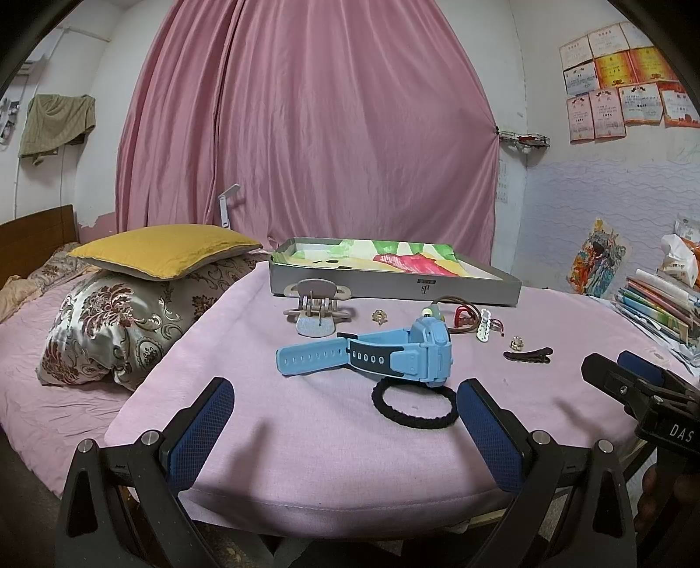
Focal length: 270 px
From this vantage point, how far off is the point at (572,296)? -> Estimated at 440 mm.
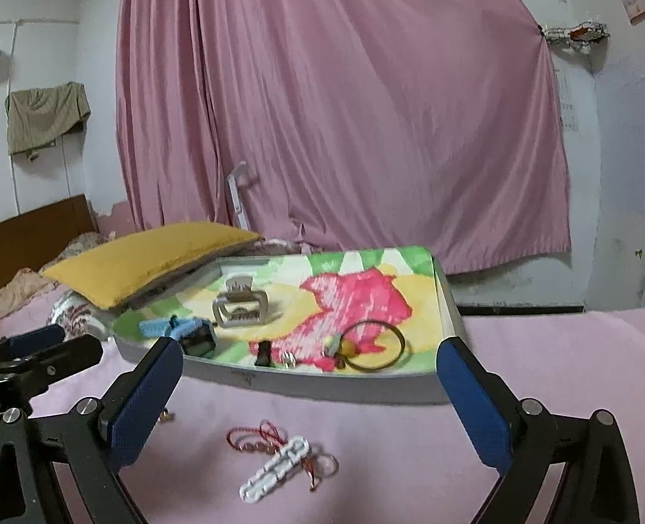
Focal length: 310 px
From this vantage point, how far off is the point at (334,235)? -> Estimated at 1448 mm.
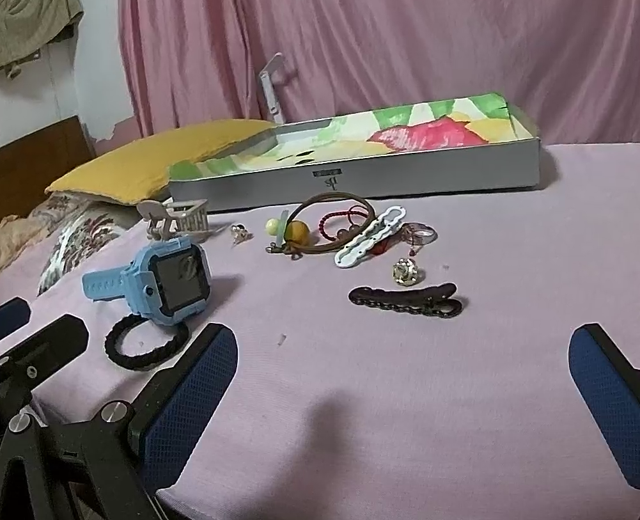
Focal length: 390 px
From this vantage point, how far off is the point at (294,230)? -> Estimated at 255 mm.
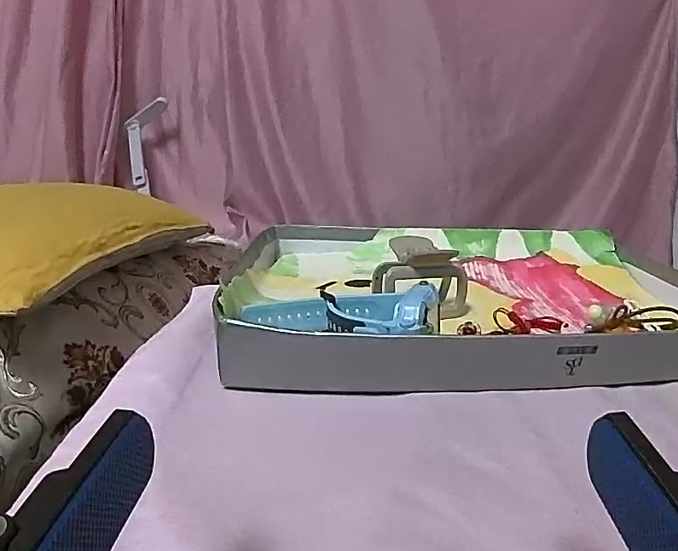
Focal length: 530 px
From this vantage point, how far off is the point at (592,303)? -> Estimated at 395 mm.
